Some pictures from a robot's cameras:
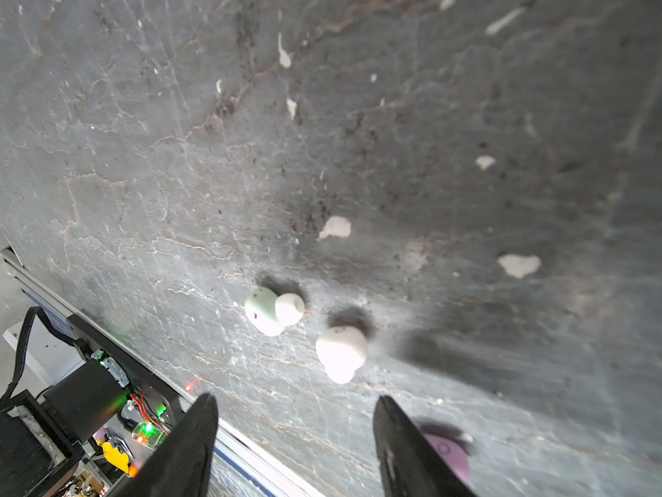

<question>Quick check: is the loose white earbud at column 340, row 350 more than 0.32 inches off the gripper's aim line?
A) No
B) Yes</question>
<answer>B</answer>
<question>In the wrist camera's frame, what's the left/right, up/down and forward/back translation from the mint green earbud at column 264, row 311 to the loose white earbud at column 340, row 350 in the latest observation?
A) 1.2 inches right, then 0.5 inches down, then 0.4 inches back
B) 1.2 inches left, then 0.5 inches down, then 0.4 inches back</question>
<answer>A</answer>
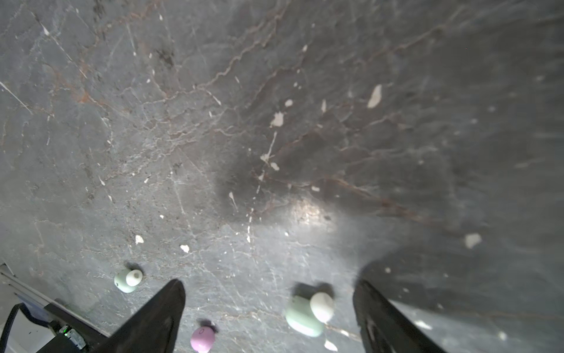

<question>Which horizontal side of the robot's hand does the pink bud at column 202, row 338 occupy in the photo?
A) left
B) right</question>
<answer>A</answer>
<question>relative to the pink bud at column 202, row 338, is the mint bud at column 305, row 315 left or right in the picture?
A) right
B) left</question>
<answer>A</answer>
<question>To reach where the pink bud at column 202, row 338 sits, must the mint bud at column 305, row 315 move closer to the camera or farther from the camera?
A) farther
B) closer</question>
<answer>A</answer>
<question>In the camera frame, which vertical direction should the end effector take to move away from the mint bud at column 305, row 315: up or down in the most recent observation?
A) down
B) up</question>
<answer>B</answer>
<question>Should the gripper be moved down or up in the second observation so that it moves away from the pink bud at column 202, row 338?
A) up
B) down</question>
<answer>A</answer>
